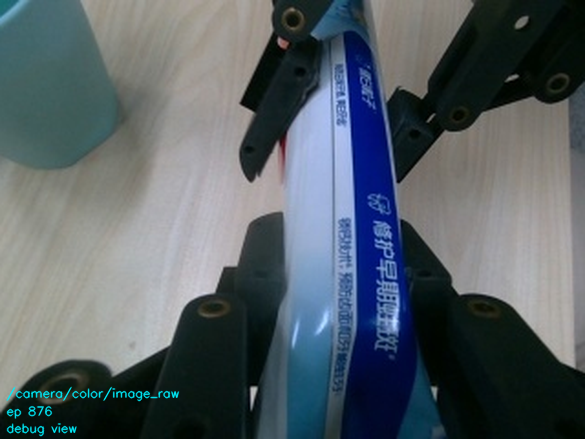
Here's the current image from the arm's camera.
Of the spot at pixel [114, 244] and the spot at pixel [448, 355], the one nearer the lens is the spot at pixel [448, 355].
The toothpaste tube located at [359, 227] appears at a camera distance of 7 cm.
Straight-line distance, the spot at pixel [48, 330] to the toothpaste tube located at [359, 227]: 19 cm.
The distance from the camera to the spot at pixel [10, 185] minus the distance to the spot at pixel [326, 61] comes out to 13 cm.
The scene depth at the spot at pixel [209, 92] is 25 cm.
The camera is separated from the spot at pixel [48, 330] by 20 cm.
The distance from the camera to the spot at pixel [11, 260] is 20 cm.
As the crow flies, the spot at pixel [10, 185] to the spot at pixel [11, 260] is 4 cm.
